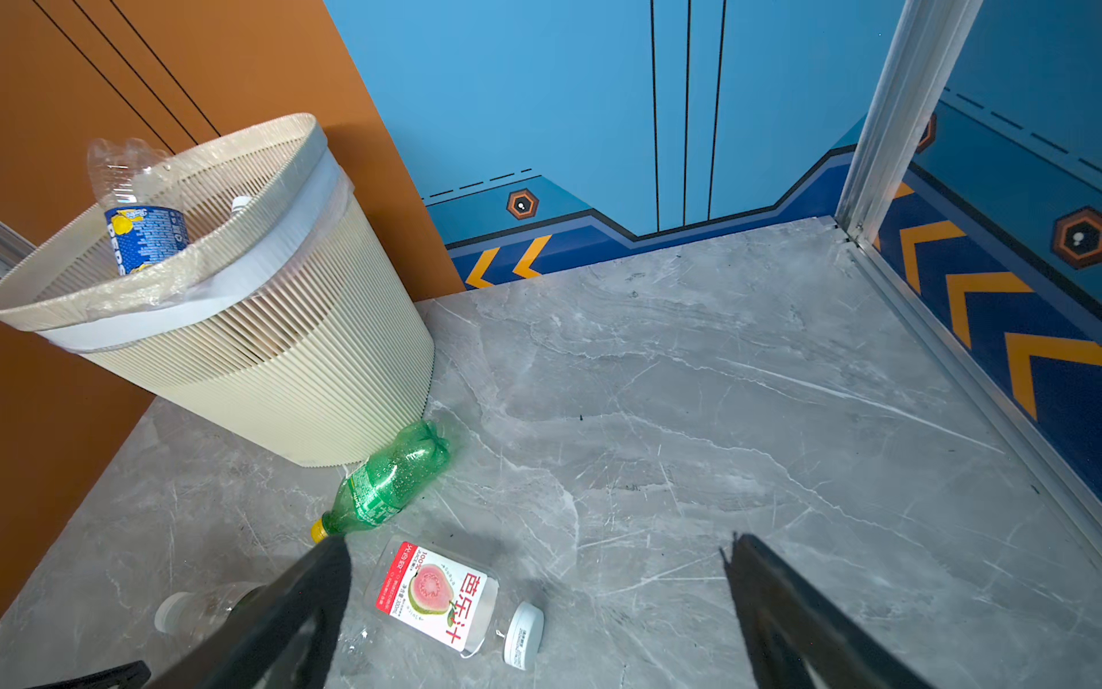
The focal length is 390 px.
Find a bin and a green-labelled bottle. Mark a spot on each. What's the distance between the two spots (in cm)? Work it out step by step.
Bin: at (270, 328), depth ≈ 31.1 cm
Green-labelled bottle: at (384, 484), depth ≈ 39.3 cm
Offset in the image plane ≈ 15.8 cm
Depth offset = 39.3 − 31.1 = 8.2 cm
Total distance = √(offset in the image plane² + depth offset²) = √(15.8² + 8.2²) = 17.8 cm
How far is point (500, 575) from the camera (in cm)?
36.6
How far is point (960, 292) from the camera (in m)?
0.426
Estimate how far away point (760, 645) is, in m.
0.082
